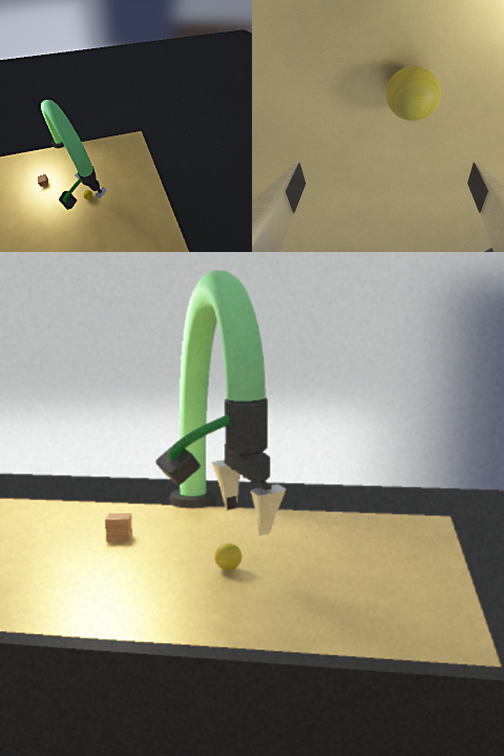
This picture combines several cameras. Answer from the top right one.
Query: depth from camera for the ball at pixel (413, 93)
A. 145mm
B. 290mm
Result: A
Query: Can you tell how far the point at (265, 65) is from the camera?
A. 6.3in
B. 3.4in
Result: A
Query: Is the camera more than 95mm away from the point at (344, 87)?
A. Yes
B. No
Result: A
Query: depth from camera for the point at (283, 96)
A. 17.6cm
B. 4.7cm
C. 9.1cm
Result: A
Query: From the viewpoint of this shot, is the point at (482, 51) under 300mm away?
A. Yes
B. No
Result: A
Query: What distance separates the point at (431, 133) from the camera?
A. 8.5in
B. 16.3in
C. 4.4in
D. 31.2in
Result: A
